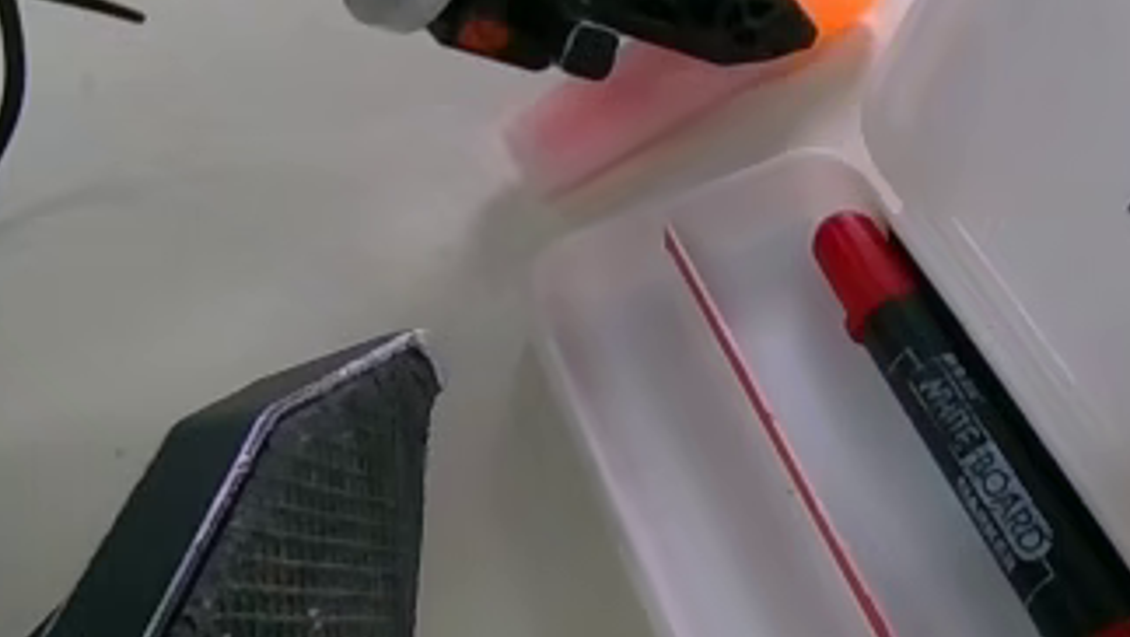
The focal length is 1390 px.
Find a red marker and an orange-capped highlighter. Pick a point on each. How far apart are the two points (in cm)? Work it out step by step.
Red marker: pixel (1040, 533), depth ~ 26.8 cm
Orange-capped highlighter: pixel (582, 131), depth ~ 36.4 cm
Difference across the image ~ 13.4 cm
Depth difference = 36.4 - 26.8 = 9.6 cm
Distance = sqrt(difference across the image**2 + depth difference**2) = sqrt(13.4**2 + 9.6**2) = 16.5 cm
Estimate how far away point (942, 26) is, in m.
0.320
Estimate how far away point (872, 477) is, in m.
0.297
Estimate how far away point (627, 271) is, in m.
0.334
